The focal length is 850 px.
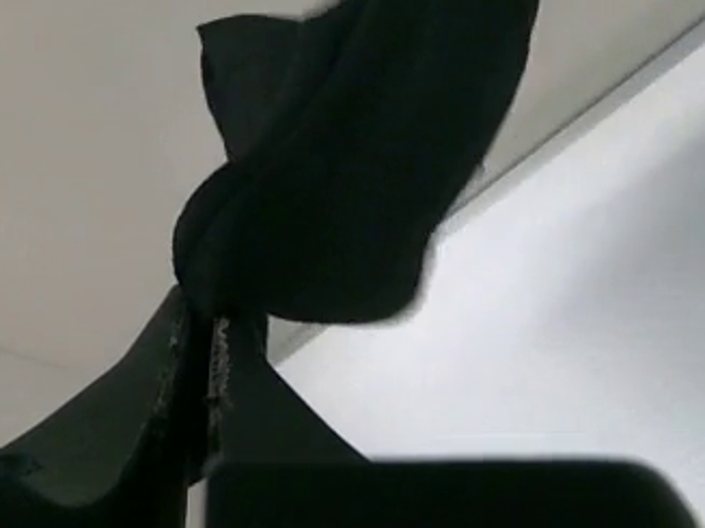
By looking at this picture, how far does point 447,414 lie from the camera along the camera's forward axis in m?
0.730

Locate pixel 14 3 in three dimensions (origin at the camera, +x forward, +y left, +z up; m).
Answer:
(0.474, 0.201, 0.155)

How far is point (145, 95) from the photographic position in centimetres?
57.0

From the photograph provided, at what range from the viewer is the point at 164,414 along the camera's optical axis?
3.49 inches

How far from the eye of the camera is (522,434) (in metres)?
0.688

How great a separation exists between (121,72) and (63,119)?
2.13 inches

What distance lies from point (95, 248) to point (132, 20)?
223 mm

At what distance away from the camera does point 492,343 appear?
2.390 ft

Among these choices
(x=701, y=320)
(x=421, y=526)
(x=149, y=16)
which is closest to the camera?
(x=421, y=526)

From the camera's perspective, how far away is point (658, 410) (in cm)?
63.8

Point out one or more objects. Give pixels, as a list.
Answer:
- clothing (371,126)

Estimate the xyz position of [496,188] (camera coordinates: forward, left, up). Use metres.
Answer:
(0.775, -0.126, 0.068)

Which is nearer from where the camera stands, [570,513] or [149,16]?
[570,513]

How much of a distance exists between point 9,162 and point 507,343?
417 millimetres

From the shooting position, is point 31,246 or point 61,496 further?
point 31,246

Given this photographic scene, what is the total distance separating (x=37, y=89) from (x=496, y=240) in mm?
411

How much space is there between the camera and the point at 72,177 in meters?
0.604

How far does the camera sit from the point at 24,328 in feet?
2.356
